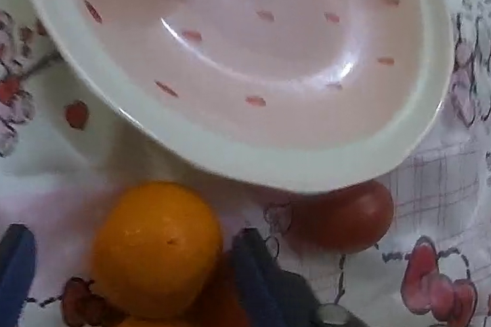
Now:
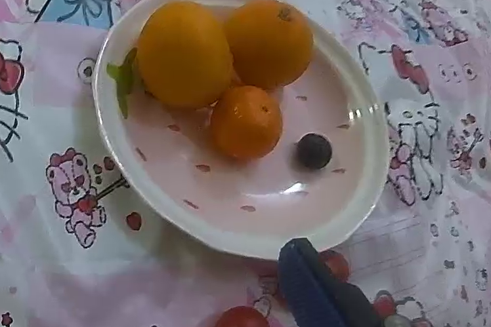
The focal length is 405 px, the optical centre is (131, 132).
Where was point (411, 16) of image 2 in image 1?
out of view
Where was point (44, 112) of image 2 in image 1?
out of view
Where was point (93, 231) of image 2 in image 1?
[13, 130]
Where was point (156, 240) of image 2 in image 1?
[110, 145]
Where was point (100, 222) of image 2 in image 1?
[23, 117]
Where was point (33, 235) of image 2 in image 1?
out of view
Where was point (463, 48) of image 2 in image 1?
out of view
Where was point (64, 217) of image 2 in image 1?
out of view
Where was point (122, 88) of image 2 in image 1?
out of view
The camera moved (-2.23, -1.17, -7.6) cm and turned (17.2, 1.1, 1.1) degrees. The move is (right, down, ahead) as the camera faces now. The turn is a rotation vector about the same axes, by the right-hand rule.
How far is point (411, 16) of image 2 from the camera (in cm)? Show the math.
In image 1: out of view, so can't triangulate
Depth by eye ~ 32.4 cm
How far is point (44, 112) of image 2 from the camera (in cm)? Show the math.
In image 1: out of view, so can't triangulate
Depth by eye ~ 22.4 cm
